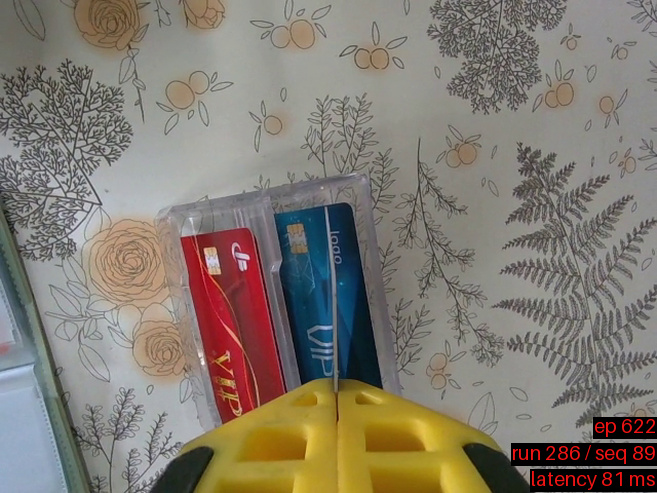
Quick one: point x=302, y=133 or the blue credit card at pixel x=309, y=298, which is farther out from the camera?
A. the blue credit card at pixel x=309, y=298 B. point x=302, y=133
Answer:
B
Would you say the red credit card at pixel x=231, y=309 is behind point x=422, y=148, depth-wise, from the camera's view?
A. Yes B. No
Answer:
B
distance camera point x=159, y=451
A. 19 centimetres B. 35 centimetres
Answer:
A
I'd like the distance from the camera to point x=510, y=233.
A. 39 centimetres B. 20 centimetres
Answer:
B
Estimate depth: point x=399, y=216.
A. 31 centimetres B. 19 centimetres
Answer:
B
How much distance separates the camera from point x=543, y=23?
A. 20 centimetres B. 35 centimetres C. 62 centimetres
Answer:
A
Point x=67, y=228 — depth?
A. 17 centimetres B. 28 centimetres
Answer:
A
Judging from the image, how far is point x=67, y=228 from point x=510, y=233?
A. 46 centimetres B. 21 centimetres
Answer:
B
